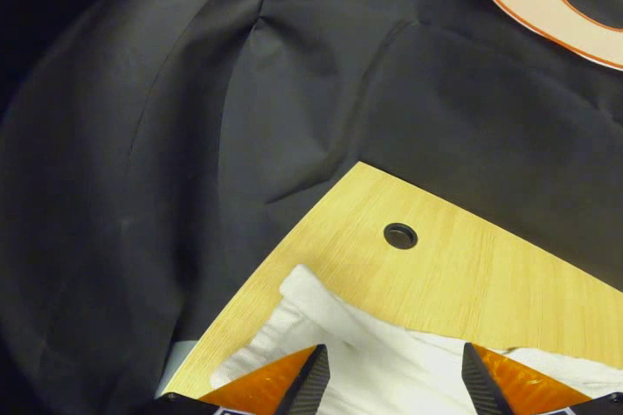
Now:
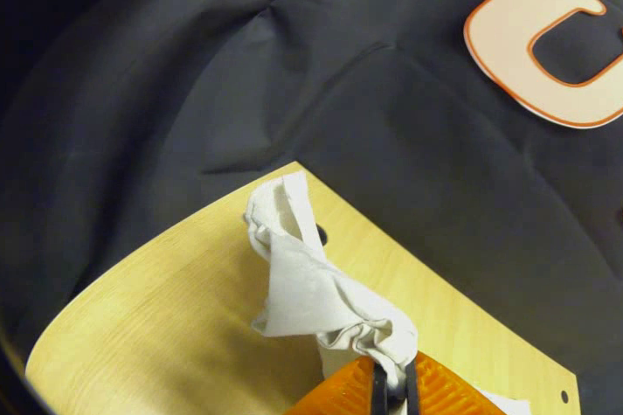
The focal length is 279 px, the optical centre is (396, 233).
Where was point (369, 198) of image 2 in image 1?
[451, 185]
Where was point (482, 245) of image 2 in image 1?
[580, 211]
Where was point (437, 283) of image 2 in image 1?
[540, 258]
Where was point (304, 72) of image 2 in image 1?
[334, 70]
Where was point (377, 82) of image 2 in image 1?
[420, 61]
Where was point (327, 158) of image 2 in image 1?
[392, 152]
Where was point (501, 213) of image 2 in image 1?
[593, 174]
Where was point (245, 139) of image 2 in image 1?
[299, 156]
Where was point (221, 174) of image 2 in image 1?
[286, 198]
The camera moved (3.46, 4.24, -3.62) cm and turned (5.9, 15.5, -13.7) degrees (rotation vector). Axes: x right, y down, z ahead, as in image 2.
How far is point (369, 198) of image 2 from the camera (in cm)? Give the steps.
Match in image 1: (451, 185)
Lens distortion: too large to triangulate
Depth ≈ 58.0 cm
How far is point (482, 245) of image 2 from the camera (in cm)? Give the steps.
Match in image 1: (580, 211)
Lens distortion: too large to triangulate
Depth ≈ 56.5 cm
